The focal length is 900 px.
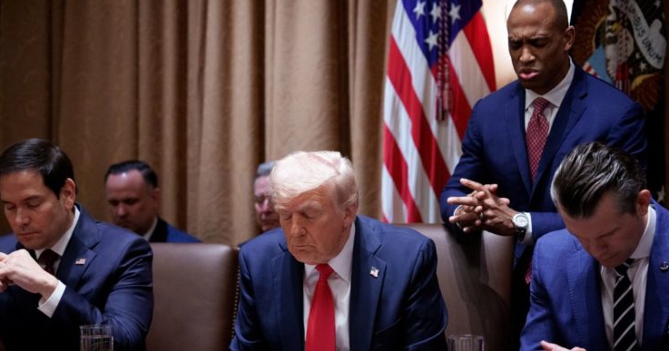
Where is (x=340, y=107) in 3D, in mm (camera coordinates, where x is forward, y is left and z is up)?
(5016, -36, 381)

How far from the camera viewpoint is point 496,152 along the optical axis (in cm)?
330

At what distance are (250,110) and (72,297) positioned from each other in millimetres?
2450

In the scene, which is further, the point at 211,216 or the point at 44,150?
the point at 211,216

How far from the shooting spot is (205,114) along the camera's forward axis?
17.1 feet

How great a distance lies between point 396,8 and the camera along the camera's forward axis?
15.0 ft

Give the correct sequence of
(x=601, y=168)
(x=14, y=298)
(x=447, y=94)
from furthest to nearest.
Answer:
(x=447, y=94) > (x=14, y=298) > (x=601, y=168)

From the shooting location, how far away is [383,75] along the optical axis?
4934 mm

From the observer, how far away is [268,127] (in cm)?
508

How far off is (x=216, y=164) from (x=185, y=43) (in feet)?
2.56

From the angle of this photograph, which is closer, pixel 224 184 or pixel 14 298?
pixel 14 298

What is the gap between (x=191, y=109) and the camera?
5330mm

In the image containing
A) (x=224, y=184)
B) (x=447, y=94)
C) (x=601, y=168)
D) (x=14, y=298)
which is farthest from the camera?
(x=224, y=184)

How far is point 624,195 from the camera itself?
2.34m

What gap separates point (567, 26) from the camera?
3276 millimetres

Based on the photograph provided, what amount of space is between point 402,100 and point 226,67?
4.18ft

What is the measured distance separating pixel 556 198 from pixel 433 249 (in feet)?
1.72

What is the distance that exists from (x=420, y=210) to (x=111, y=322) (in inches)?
76.0

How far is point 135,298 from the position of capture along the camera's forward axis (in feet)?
9.60

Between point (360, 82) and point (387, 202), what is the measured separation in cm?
81

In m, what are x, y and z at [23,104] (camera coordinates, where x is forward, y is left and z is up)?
(5.54, 1.92, 0.44)

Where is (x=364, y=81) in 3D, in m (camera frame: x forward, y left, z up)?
(4.85, -0.16, 0.51)

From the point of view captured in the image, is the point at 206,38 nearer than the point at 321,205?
No
